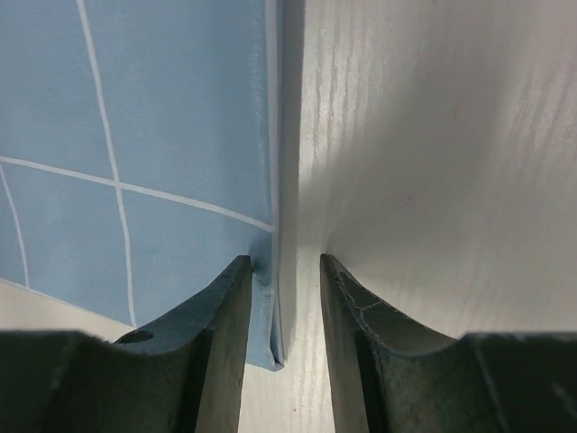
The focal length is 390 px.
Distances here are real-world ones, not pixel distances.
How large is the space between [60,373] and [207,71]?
118 mm

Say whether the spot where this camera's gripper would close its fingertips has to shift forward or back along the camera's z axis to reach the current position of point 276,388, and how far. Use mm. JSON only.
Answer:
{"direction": "forward", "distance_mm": 48}

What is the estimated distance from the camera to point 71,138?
0.172 metres

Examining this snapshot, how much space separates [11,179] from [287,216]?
15.8 cm

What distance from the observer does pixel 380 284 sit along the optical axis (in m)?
0.144

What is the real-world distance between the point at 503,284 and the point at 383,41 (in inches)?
3.35

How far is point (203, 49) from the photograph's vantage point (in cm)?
12.9

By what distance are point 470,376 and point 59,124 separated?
188 mm

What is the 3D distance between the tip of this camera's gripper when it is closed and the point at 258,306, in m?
0.032

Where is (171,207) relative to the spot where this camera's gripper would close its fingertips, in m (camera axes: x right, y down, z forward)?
(-0.049, -0.021, 0.018)

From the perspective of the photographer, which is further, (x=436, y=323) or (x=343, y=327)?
(x=436, y=323)

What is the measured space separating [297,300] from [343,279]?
55 mm

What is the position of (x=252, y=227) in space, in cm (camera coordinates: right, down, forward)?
(-1.4, 0.5, 15.5)

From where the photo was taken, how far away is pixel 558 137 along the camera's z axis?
0.336 feet

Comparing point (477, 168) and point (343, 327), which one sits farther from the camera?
point (477, 168)

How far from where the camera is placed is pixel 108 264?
0.203 metres

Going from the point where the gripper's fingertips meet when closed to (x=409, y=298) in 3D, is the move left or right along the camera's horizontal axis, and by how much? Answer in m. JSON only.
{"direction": "right", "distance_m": 0.046}

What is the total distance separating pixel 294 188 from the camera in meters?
0.140

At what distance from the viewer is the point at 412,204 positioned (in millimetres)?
126

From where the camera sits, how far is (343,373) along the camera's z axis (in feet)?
0.295

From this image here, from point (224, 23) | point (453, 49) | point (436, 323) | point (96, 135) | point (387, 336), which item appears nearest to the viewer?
point (387, 336)

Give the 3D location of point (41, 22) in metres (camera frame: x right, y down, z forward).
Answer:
(-0.096, -0.075, 0.150)

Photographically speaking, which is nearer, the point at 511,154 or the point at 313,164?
the point at 511,154

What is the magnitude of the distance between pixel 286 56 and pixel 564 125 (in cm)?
7.9

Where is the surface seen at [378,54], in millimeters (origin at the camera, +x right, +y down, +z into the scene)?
(25, -46, 110)

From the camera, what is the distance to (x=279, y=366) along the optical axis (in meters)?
0.184

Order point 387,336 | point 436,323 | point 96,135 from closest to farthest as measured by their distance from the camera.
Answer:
point 387,336 < point 436,323 < point 96,135
